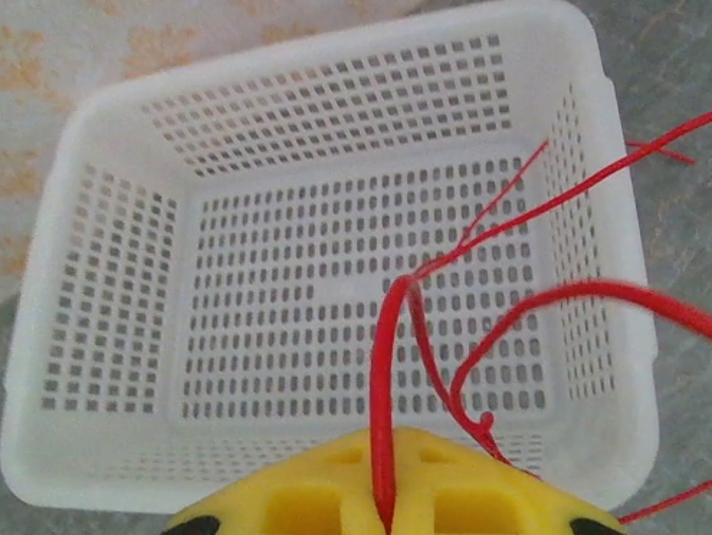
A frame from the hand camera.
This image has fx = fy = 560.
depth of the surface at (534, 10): 30 cm
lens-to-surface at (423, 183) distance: 40 cm
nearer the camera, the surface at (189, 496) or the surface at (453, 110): the surface at (189, 496)
